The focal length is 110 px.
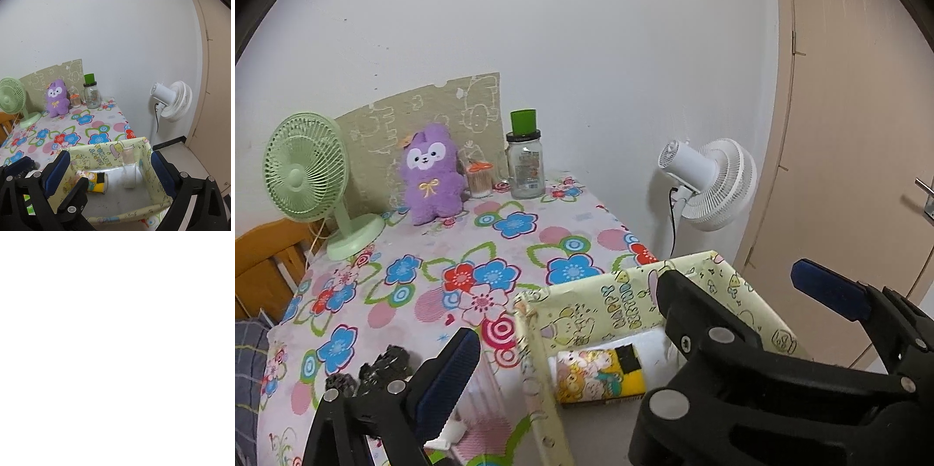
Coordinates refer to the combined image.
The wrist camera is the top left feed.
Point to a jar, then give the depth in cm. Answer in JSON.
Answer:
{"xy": [91, 98], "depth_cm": 56.0}

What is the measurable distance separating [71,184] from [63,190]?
38mm

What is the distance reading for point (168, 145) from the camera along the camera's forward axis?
3.980ft

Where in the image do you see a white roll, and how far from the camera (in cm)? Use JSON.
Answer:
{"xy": [130, 175], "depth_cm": 20.1}

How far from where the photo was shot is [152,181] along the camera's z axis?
0.17 meters

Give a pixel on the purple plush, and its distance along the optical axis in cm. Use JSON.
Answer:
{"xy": [57, 101], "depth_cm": 53.9}

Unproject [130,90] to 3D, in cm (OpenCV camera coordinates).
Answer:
(10.5, -17.4, 74.7)

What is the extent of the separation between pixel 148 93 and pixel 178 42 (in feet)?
1.73

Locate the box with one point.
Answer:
(129, 213)

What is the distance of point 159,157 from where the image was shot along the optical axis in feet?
0.31

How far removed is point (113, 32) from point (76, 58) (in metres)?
0.28

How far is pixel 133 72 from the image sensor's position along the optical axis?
0.69m

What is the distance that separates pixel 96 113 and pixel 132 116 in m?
0.38

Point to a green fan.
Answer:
(11, 99)

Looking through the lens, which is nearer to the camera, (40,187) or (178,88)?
(40,187)

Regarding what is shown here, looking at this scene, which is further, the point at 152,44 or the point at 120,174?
the point at 152,44

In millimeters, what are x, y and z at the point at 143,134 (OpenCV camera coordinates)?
(260, 176, 974)

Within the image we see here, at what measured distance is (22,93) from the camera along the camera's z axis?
39.9 centimetres

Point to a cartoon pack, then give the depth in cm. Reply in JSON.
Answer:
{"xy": [96, 183], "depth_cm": 20.0}

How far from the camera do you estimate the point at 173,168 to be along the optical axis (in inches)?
2.91

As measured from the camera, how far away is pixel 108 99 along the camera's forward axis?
27.20 inches

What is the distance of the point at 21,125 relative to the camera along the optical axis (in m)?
0.49

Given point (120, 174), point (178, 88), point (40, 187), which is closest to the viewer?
point (40, 187)
